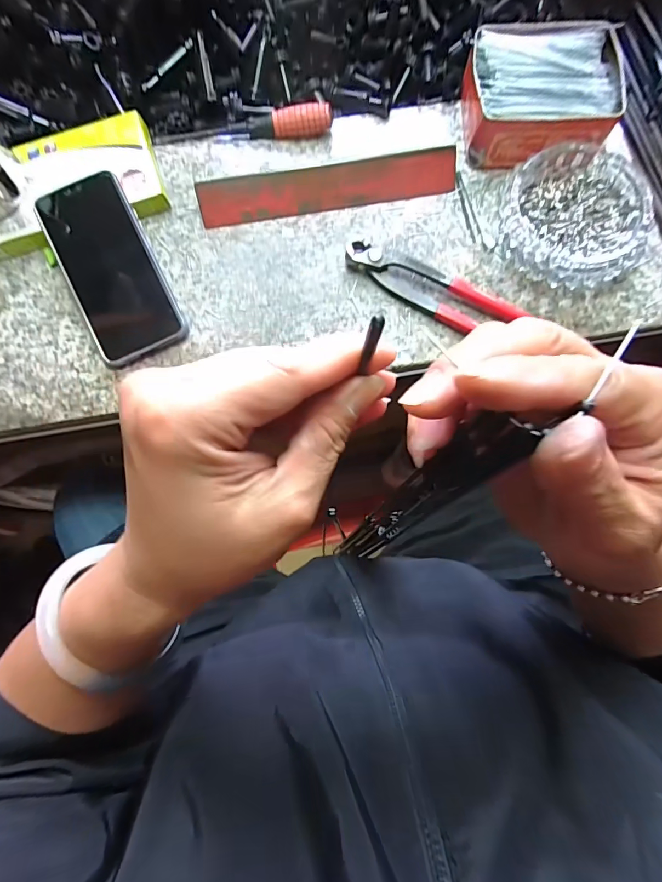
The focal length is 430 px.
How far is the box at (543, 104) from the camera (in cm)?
38.0
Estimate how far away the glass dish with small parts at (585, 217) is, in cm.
36.9
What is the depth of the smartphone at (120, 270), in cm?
35.9
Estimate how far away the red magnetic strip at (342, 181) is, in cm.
38.0
